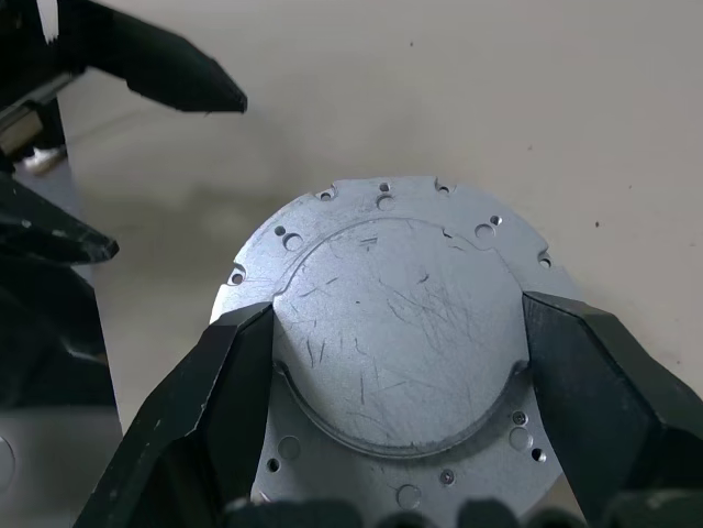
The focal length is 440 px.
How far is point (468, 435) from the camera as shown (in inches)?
3.35

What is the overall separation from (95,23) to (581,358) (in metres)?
0.179

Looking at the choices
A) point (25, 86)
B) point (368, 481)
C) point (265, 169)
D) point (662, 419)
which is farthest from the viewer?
point (265, 169)

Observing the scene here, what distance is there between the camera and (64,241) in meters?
0.107

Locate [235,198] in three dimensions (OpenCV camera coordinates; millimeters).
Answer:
(-54, -32, 212)

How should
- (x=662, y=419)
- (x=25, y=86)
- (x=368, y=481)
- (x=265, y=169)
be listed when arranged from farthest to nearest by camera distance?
(x=265, y=169)
(x=25, y=86)
(x=368, y=481)
(x=662, y=419)

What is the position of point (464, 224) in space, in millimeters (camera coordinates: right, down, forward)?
(28, -9, 103)

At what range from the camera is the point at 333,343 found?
3.67 inches

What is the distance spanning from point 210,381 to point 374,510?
0.043 meters

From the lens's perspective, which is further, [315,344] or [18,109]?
[18,109]

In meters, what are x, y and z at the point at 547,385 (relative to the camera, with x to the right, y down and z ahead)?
(0.040, 0.024, 0.084)

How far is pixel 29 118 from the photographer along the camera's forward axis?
0.147 metres

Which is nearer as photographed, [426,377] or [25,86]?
[426,377]

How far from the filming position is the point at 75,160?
0.800 ft

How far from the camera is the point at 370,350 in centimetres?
9.2

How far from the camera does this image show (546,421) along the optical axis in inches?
3.33

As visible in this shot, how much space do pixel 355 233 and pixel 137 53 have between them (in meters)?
0.118

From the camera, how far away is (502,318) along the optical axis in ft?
0.309

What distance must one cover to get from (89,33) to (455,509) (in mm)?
183

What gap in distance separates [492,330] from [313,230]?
4.7 cm

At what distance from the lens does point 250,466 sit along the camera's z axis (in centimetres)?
7.8

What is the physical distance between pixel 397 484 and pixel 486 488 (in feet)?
0.057

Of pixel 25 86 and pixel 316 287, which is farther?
pixel 25 86
